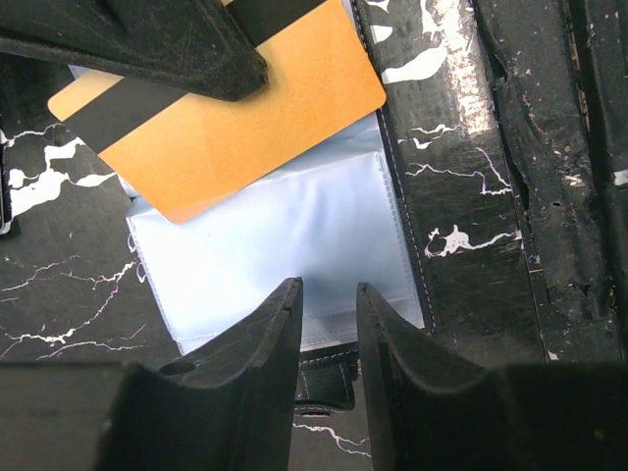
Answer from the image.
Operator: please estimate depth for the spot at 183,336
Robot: 17.0 cm
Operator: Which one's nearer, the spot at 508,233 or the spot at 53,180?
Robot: The spot at 508,233
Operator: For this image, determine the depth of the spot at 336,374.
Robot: 17.2 cm
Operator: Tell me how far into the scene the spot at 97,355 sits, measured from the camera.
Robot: 19.0 cm
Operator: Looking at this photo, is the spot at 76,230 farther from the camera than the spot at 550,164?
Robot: Yep
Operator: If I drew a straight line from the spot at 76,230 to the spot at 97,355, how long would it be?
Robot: 5.7 cm
